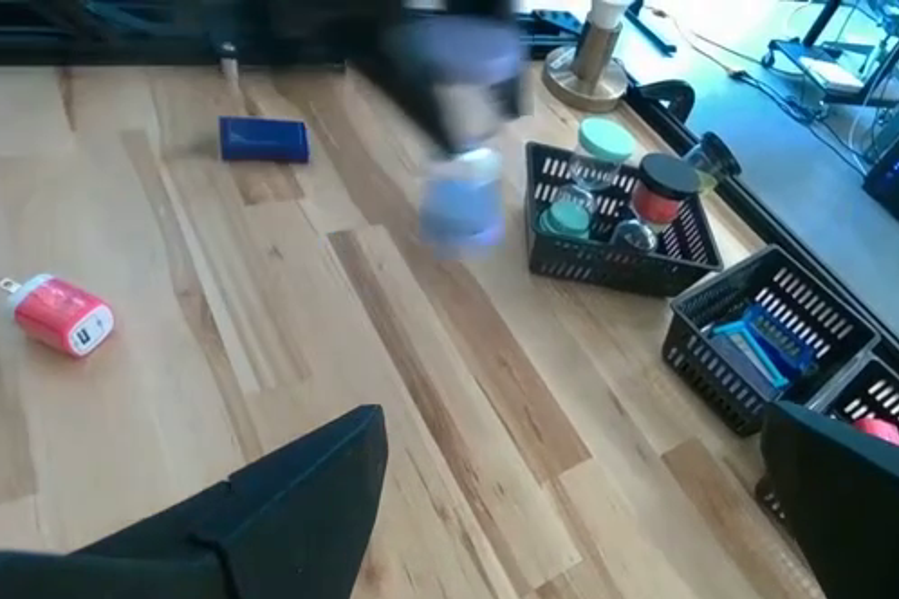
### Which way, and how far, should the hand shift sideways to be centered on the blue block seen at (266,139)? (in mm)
215 millimetres to the left

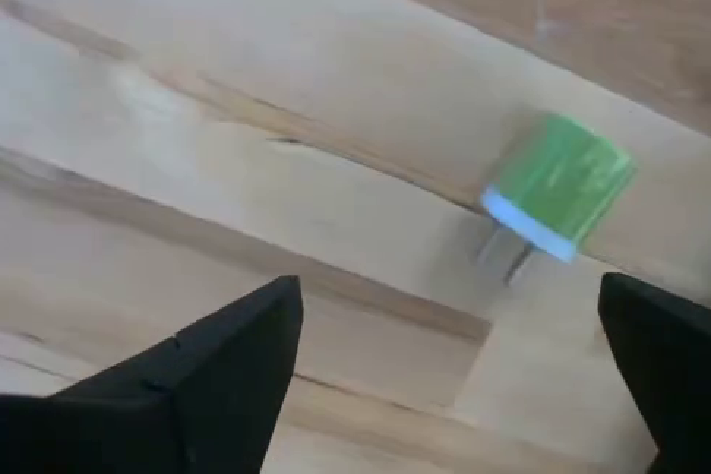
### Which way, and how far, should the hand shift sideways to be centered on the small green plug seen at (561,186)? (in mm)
32 millimetres to the right

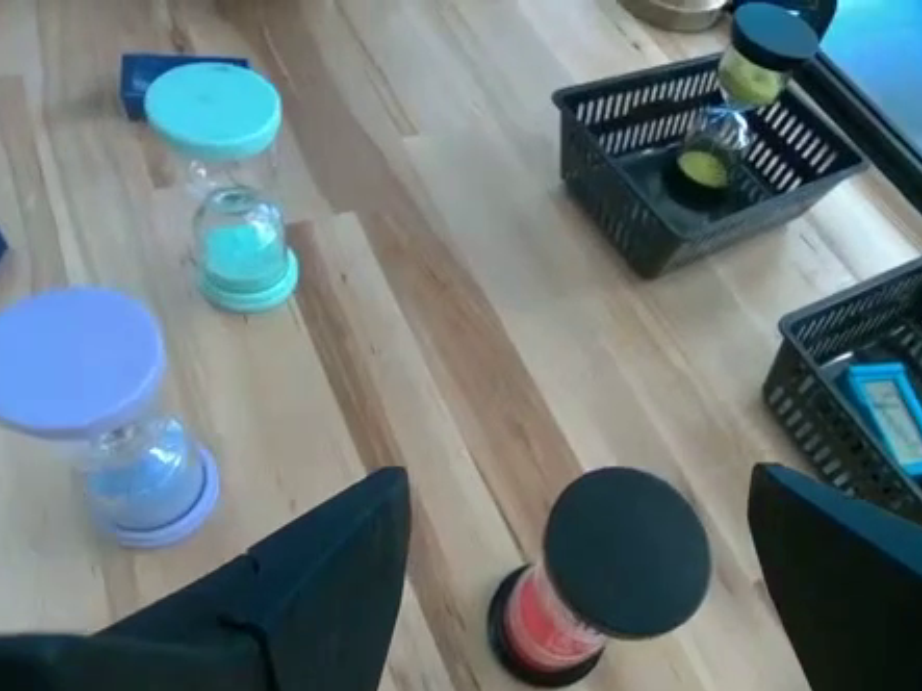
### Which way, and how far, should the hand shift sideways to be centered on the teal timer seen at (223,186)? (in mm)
130 millimetres to the left

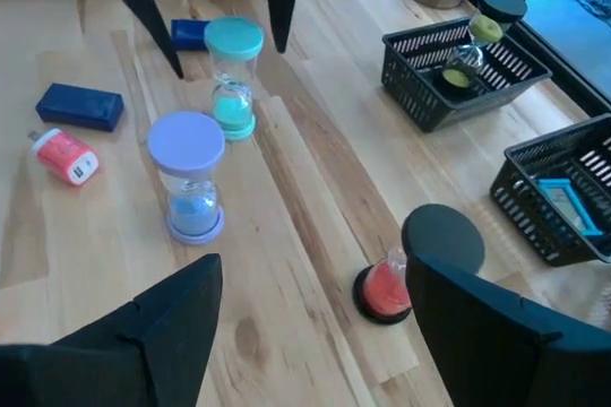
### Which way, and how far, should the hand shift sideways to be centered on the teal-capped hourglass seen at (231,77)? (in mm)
57 millimetres to the left

